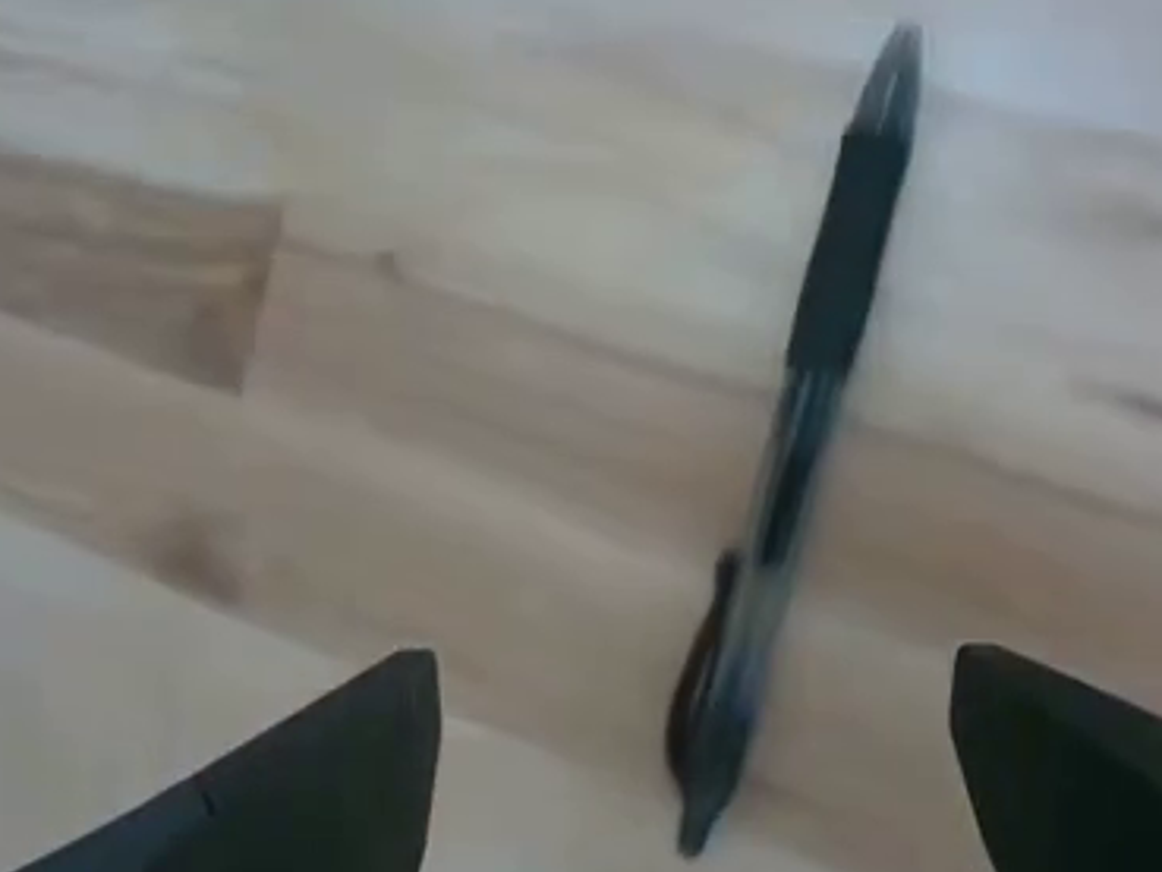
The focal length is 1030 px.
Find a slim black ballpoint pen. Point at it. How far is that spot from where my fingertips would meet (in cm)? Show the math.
Where the fingertips would meet: at (697, 678), depth ≈ 10.9 cm
Slim black ballpoint pen: at (716, 703), depth ≈ 18.4 cm
Forward = object depth - fingertip depth = 18.4 - 10.9 = 7.5 cm
Right of the fingertips ≈ 1.1 cm
Down from the fingertips ≈ 1.7 cm
Total distance = √(forward² + right² + down²) = √(7.5² + 1.1² + 1.7²) = 7.8 cm
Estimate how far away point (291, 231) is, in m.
0.200
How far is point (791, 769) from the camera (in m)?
0.182
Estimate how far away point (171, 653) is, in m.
0.220
